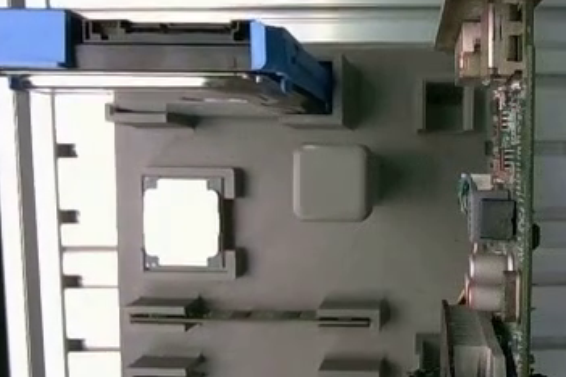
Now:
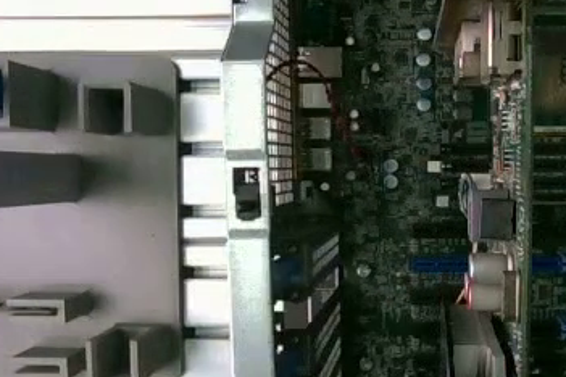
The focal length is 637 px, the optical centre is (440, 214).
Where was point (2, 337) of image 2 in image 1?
[290, 350]
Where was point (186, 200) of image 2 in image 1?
hidden
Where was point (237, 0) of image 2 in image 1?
out of view
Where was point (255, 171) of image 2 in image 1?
out of view
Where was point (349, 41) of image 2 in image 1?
out of view
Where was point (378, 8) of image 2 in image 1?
out of view
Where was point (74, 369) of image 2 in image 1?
out of view
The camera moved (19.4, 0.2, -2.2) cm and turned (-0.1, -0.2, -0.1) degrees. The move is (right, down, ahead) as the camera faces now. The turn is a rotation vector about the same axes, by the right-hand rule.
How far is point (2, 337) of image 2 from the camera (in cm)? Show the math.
Same point in image 1: (290, 350)
Lens distortion: too large to triangulate
Estimated depth ≈ 40.6 cm
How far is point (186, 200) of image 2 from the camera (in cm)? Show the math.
Same point in image 1: hidden, so can't triangulate
Estimated depth ≈ 40.6 cm
